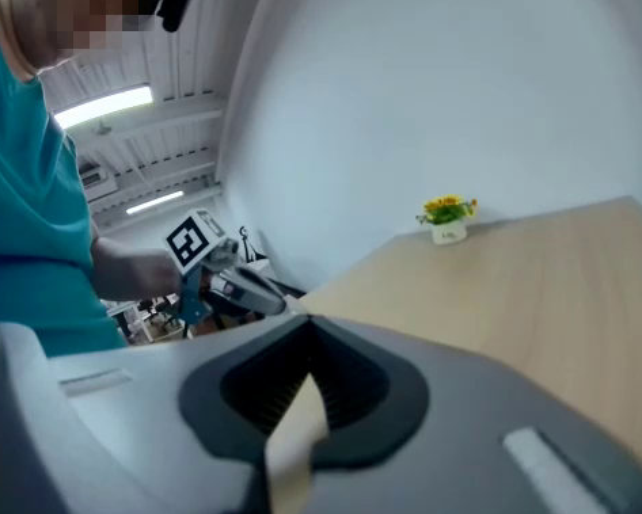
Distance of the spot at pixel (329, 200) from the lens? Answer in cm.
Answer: 145 cm
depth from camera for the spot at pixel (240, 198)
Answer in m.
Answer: 3.39 m
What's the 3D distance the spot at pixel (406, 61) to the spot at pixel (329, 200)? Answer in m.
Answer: 0.99 m
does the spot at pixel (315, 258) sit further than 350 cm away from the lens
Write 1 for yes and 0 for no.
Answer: 0
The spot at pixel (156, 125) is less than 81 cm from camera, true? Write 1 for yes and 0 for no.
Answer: 0
